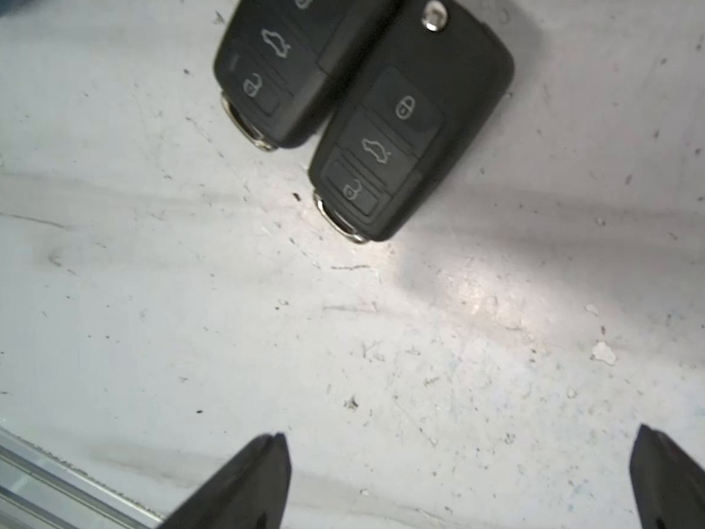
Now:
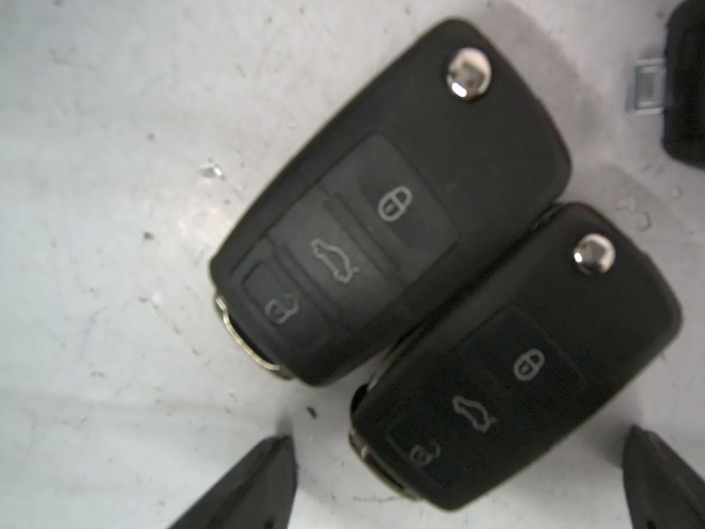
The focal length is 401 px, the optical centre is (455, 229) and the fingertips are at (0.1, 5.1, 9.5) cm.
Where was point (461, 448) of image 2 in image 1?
[373, 182]
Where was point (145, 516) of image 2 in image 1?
[204, 284]
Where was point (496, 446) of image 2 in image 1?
[392, 174]
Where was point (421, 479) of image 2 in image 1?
[352, 213]
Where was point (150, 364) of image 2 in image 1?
[196, 166]
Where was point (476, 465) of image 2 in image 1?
[382, 193]
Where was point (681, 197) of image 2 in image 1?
out of view
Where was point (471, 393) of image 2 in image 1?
[371, 135]
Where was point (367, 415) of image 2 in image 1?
[315, 166]
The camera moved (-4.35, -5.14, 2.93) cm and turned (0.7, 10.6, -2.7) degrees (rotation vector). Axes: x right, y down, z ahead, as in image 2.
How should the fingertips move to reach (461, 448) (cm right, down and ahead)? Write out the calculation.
Match in image 1: (373, 182)
Lens distortion: small
Corrected for the turn = (373, 182) rotated by (-0.7, -10.6, 2.7) degrees = (294, 179)
Disparity in y = 179 - 448 = -269 px
Pixels from centre = 179 - 229 = -50 px
Depth = (focal length × move down - pixels from centre × move ahead) / disparity = (401 × (-5.14) - (-50) × 2.93) / (-269) = (-2061.14 - (-146.5)) / (-269) = -1914.64 / (-269) = 7.1 cm
Right of the camera ≈ 0.1 cm
Down from the camera ≈ 3.6 cm
From the fingertips = (right, down, depth) - fingertips = (0.1, 3.6, 7.1) - (0.1, 5.1, 9.5) = (0.0, -1.5, -2.4) cm
If I closed now, would that point be between the fingertips? no
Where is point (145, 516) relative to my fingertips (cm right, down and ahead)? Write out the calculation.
Match in image 1: (204, 284)
Lens distortion: small
Corrected for the turn = (204, 284) rotated by (-0.7, -10.6, 2.7) degrees = (82, 282)
Disparity in y = 282 - 516 = -234 px
Pixels from centre = 282 - 229 = 53 px
Depth = (focal length × move down - pixels from centre × move ahead) / disparity = (401 × (-5.14) - 53 × 2.93) / (-234) = (-2061.14 - 155.29) / (-234) = -2216.43 / (-234) = 9.5 cm
Right of the camera ≈ -7.4 cm
Down from the camera ≈ 6.3 cm
From the fingertips = (right, down, depth) - fingertips = (-7.4, 6.3, 9.5) - (0.1, 5.1, 9.5) = (-7.5, 1.2, 0.0) cm
If I closed now, would that point be between the fingertips? no
